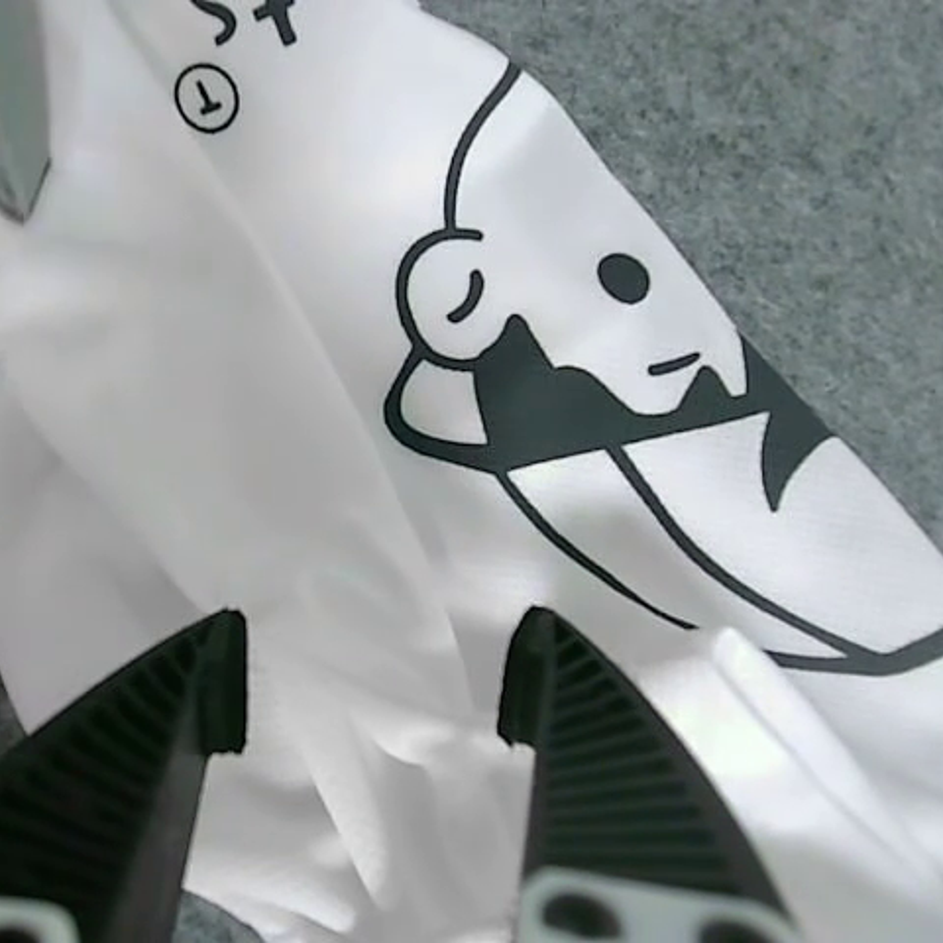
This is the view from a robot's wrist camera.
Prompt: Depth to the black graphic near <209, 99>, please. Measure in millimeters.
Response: 160

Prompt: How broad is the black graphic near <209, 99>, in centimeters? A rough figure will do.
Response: 1

